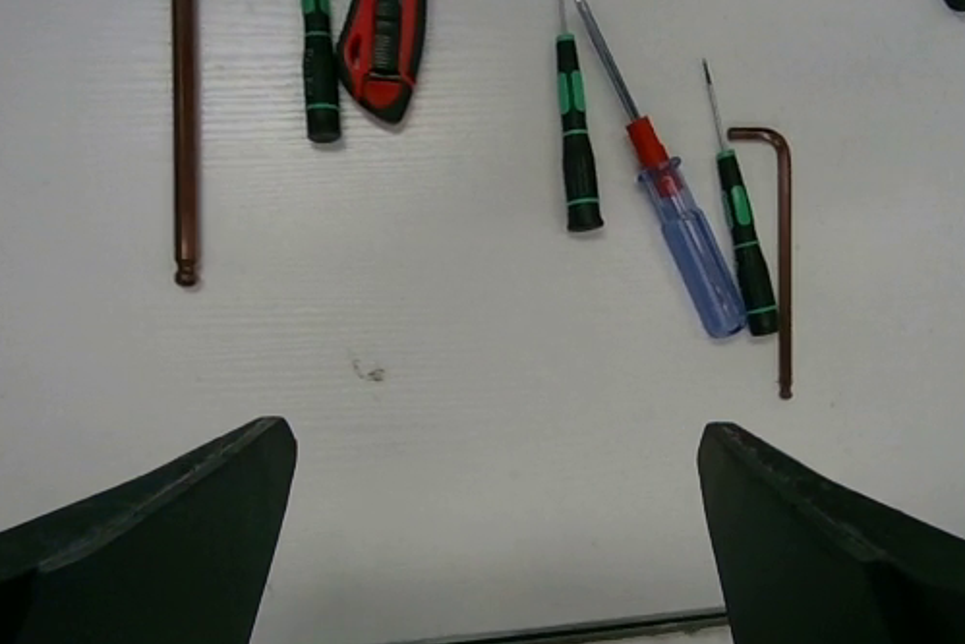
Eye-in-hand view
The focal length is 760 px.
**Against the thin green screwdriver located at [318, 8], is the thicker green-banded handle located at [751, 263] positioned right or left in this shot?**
right

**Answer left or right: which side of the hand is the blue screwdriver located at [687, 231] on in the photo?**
right

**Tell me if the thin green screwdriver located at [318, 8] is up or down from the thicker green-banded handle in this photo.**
up

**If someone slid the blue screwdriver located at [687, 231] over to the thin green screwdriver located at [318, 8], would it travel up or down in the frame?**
up

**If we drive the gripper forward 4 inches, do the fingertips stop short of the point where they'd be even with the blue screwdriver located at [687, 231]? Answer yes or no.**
yes

